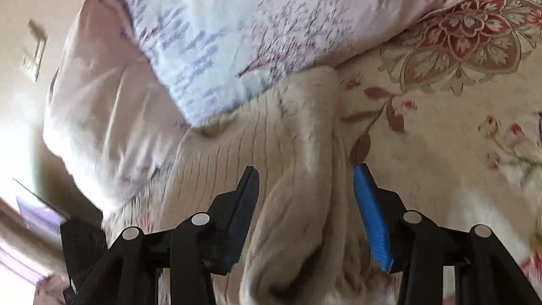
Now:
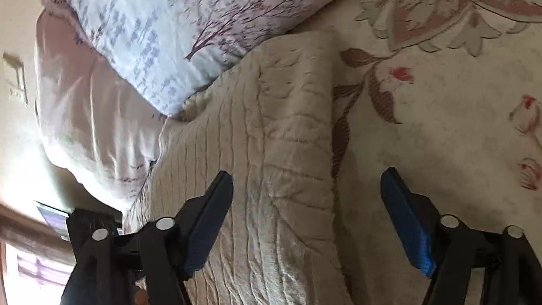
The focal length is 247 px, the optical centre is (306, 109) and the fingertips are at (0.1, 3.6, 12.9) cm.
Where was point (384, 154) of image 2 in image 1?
[395, 155]
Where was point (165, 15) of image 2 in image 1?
[231, 35]
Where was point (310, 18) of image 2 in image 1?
[344, 62]
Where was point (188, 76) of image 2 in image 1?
[232, 90]
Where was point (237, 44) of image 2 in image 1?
[284, 72]
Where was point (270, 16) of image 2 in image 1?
[317, 57]
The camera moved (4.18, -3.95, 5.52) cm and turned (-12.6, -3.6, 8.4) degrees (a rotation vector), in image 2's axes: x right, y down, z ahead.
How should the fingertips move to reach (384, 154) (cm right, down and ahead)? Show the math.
Same point in image 1: (395, 155)
Lens distortion: small
Without the rotation = (395, 155) rotated by (12.6, 3.6, -8.4) degrees = (414, 86)
Disparity in y = 86 − 154 = -68 px
Pixels from centre = 86 − 109 = -23 px
Depth = (focal length × move down − pixels from centre × move ahead) ÷ disparity = (247 × (-3.95) − (-23) × 5.52) ÷ (-68) = (-975.65 − (-126.96)) ÷ (-68) = -848.69 ÷ (-68) = 12.5 cm
Right of the camera ≈ 4.1 cm
Down from the camera ≈ 2.4 cm
From the fingertips = (right, down, depth) − fingertips = (4.1, 2.4, 12.5) − (0.1, 3.6, 12.9) = (4.0, -1.2, -0.4) cm
Between the fingers? maybe
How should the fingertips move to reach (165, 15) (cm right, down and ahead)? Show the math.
Same point in image 1: (231, 35)
Lens distortion: too large to triangulate
Depth by eye ≈ 17.8 cm
Right of the camera ≈ -12.3 cm
Down from the camera ≈ -8.1 cm
From the fingertips = (right, down, depth) − fingertips = (-12.3, -8.1, 17.8) − (0.1, 3.6, 12.9) = (-12.4, -11.7, 4.9) cm
Between the fingers? no
